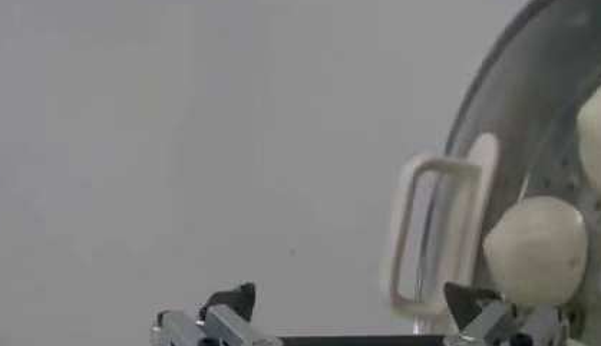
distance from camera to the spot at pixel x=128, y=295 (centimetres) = 55.0
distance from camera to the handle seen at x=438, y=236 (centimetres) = 35.9
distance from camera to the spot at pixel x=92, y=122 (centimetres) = 54.8
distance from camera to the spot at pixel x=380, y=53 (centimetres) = 55.7
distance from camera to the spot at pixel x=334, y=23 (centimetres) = 55.4
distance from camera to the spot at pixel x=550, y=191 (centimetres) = 32.2
